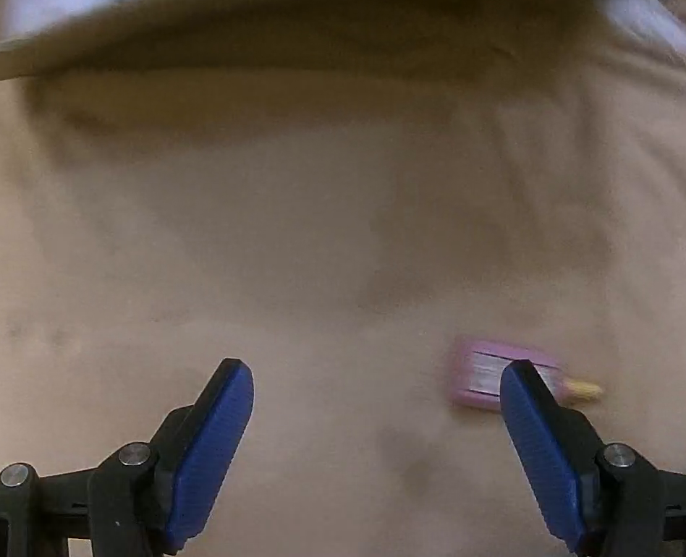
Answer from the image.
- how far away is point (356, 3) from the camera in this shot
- ~13.6 cm
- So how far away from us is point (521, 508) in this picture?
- ~15.1 cm
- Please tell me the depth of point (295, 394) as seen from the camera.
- ~15.1 cm
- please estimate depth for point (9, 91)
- ~14.7 cm
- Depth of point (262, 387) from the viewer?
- ~15.2 cm
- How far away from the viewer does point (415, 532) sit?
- ~15.4 cm
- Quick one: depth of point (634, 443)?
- ~14.6 cm
